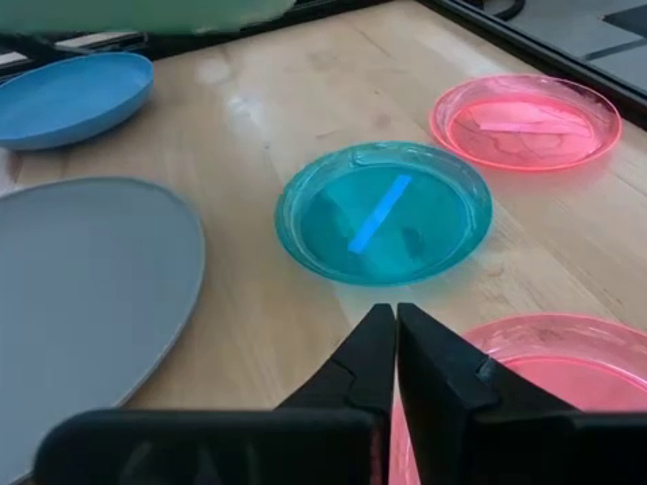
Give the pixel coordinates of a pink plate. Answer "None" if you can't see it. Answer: (577, 371)
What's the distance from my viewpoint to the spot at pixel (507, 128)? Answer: About 15.1 inches.
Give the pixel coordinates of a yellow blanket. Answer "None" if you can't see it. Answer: None
